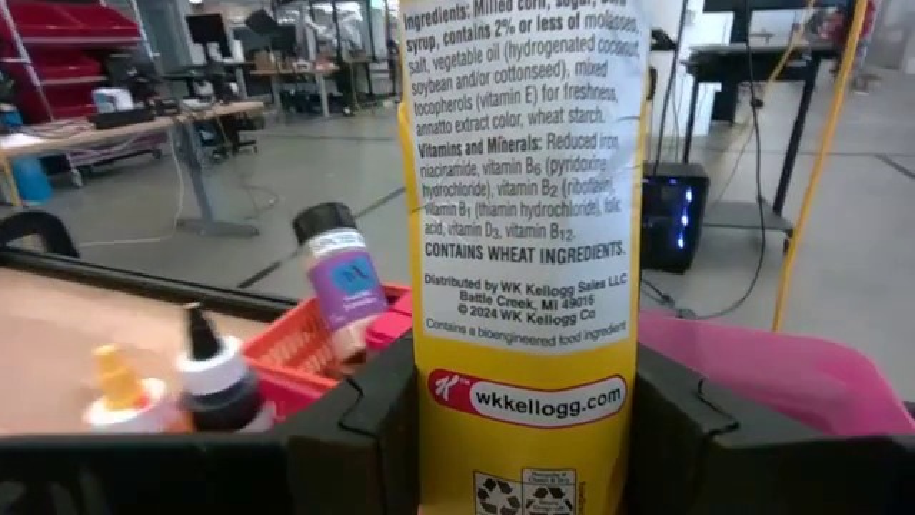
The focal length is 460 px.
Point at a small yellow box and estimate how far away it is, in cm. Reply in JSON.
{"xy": [523, 243], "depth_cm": 6.7}
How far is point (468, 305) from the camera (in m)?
0.07
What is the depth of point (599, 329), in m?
0.07
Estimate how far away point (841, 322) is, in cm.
179.0
